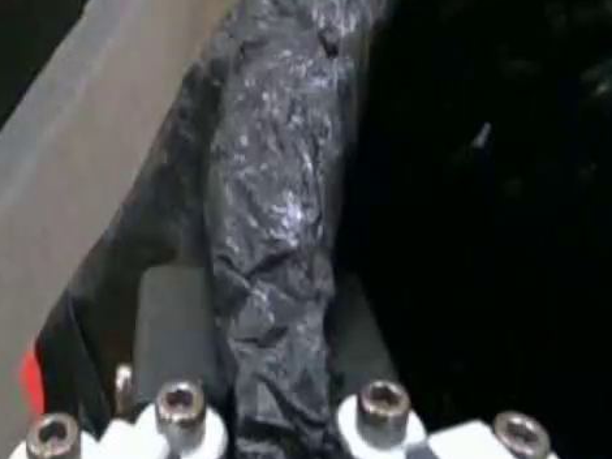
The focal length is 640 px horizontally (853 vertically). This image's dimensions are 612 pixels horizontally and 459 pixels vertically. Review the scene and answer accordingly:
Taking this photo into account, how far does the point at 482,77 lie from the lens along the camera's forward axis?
0.188 m

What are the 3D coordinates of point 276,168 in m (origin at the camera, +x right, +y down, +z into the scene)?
(-0.005, -0.007, 0.105)

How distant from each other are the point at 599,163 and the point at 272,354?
14.1cm

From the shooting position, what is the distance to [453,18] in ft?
0.569

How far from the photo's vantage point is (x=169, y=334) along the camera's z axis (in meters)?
0.104

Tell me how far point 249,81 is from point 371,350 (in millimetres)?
41

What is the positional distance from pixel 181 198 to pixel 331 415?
0.058 m

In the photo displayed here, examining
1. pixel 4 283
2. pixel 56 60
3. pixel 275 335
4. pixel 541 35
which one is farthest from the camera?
pixel 56 60

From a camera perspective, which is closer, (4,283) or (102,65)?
(4,283)

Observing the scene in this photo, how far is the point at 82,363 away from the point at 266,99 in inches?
3.20

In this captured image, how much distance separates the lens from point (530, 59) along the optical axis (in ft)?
0.615

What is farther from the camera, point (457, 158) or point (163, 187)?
point (457, 158)

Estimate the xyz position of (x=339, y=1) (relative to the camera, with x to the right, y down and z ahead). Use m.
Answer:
(0.006, -0.031, 0.122)

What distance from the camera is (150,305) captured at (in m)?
0.108

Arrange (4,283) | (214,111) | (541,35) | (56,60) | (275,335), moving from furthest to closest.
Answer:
(56,60) → (4,283) → (541,35) → (214,111) → (275,335)

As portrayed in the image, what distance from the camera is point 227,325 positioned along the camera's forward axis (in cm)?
9.6

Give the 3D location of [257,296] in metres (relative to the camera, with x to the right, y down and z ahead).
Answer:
(-0.008, 0.008, 0.097)

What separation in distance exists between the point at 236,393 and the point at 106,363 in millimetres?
72

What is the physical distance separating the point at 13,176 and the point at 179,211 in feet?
1.230

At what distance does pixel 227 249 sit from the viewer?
10.0 cm

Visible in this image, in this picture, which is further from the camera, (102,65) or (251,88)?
(102,65)

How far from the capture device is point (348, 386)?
10.1cm

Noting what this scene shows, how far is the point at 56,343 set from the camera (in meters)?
0.162
